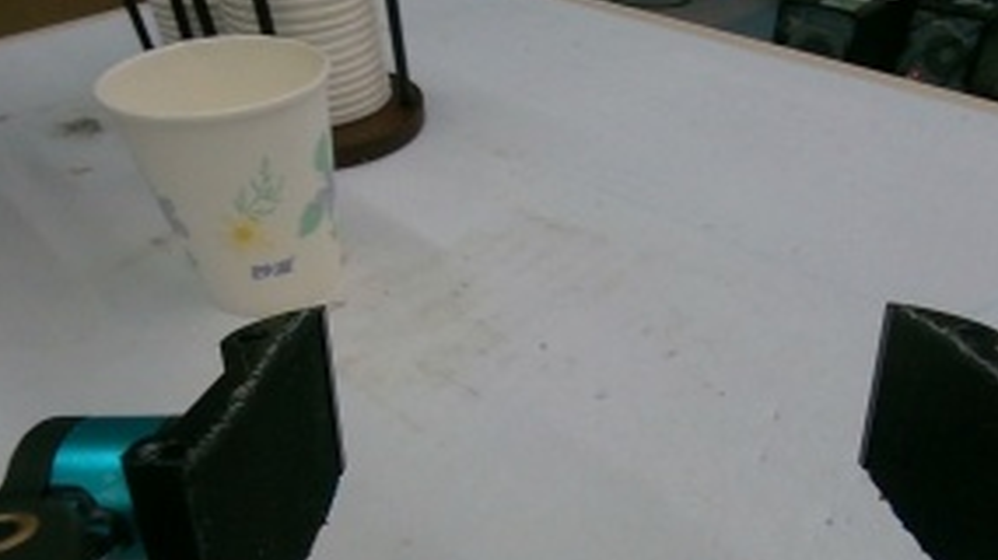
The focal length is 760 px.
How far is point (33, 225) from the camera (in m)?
0.34
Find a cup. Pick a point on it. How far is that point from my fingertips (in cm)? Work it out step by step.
Where the fingertips would meet: at (602, 439), depth ≈ 11.2 cm
Cup: at (218, 85), depth ≈ 27.6 cm
Ahead = object depth - fingertip depth = 27.6 - 11.2 = 16.4 cm
Right of the fingertips ≈ -12.6 cm
Down from the fingertips ≈ -11.9 cm
Straight-line distance = √(ahead² + right² + down²) = √(16.4² + (-12.6)² + (-11.9)²) = 23.9 cm
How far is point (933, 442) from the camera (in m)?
0.10
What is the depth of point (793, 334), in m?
0.27
